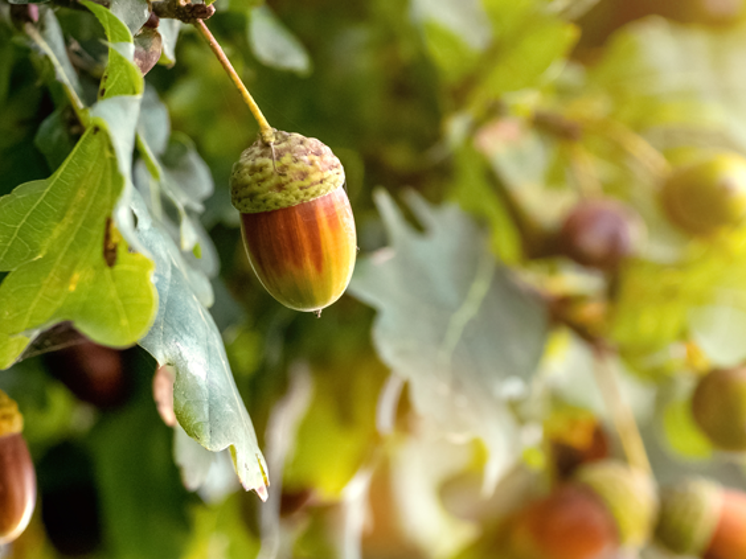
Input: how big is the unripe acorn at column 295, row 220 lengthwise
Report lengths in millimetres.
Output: 27 mm
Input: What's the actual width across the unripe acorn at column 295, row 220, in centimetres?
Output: 1.6 cm
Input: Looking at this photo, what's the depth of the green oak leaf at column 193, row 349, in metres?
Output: 0.149 m
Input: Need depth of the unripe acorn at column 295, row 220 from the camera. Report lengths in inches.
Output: 6.4 in
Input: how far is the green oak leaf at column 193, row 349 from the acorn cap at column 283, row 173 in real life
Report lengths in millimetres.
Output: 30 mm
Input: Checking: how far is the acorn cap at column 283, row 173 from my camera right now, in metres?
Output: 0.162 m
